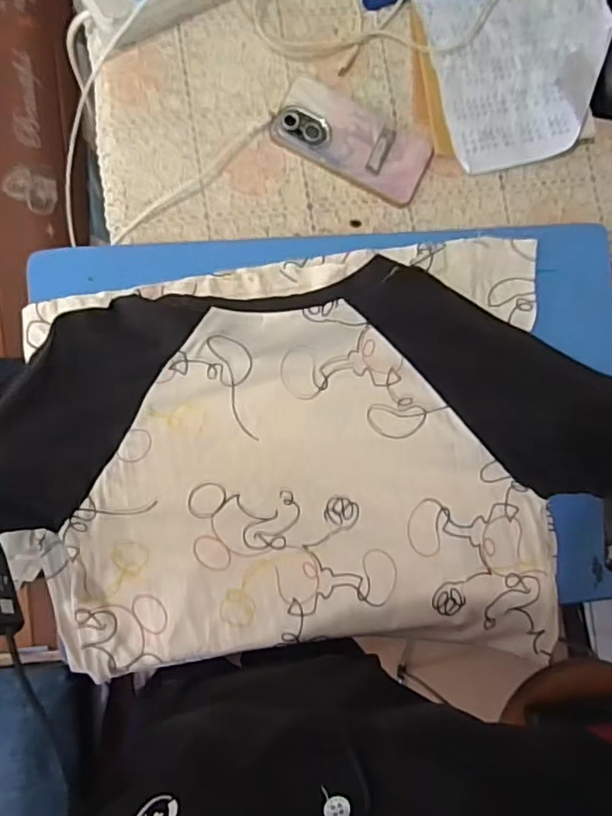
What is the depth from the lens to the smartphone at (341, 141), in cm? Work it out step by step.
Edges: (283, 104), (422, 177)
True size across the line of sight ≈ 16.4 cm
Apparent size = √((422 - 283)² + (177 - 104)²) = 157 px
Focal length ≈ 590 px
Distance = focal length · true size / apparent size = 590 · 16.4 / 157 = 61.6 cm
